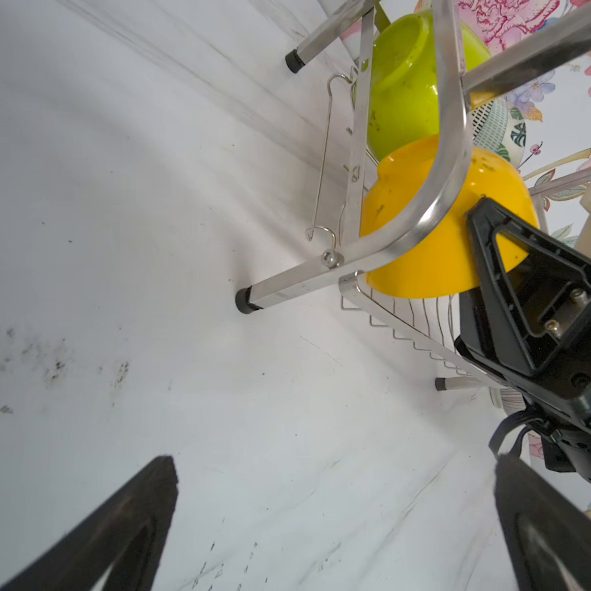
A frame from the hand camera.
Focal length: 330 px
If the end effector travels 5 inches straight along where it's pointed, does it stop short of the dish rack seen at [451, 128]?
A: Yes B: No

B

If the end effector travels 10 inches straight along where it's pointed, does it stop short of the lime green bowl seen at [406, 86]?
A: Yes B: No

B

What's the planar correction from the current tool axis to the lime green bowl seen at [406, 86]?
A: 2.0 inches right; 4.0 inches up B: 2.0 inches left; 4.0 inches up C: 2.0 inches right; 4.0 inches down D: 2.0 inches left; 4.0 inches down

A

What lateral offset do the fingertips have to make up to be aligned with the dish rack seen at [451, 128]?
A: 2.1 inches right B: 2.1 inches left

A

